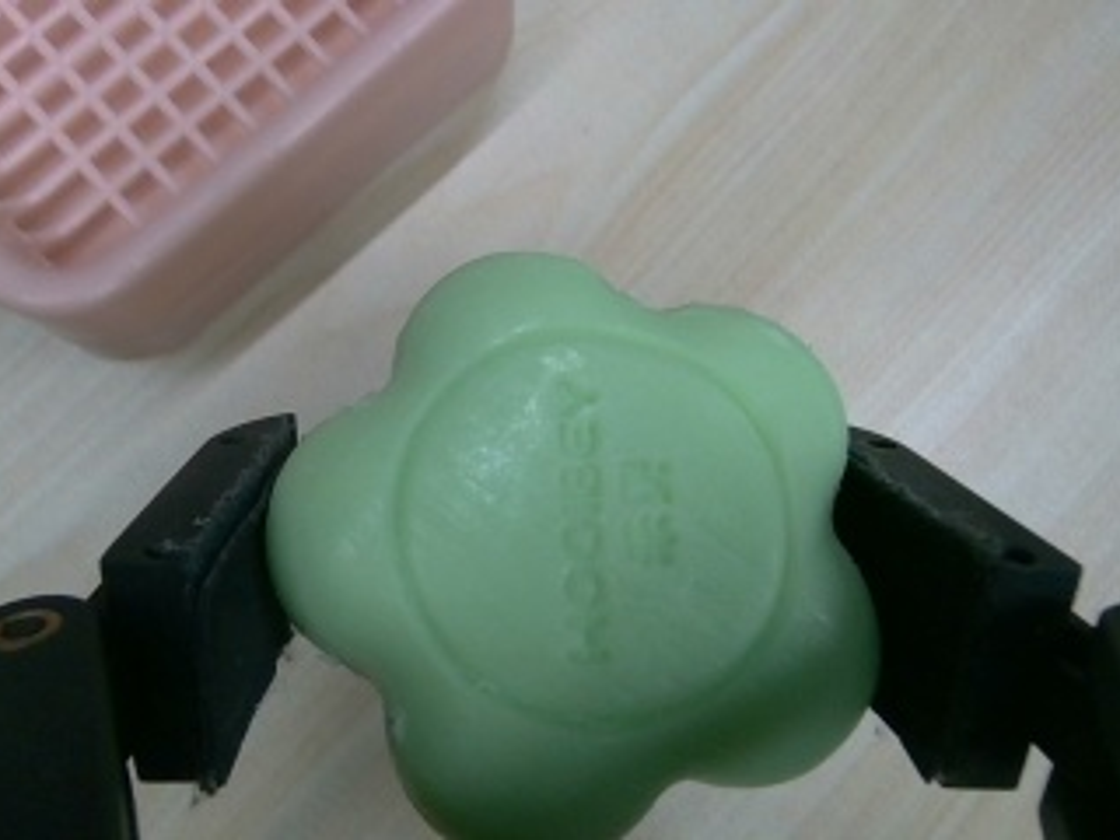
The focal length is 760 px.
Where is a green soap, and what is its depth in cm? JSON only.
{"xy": [558, 554], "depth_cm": 7.0}
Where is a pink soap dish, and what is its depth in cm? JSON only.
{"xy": [117, 145], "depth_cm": 14.8}
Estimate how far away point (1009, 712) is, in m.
0.069
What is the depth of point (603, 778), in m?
0.071
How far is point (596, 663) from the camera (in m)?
0.070
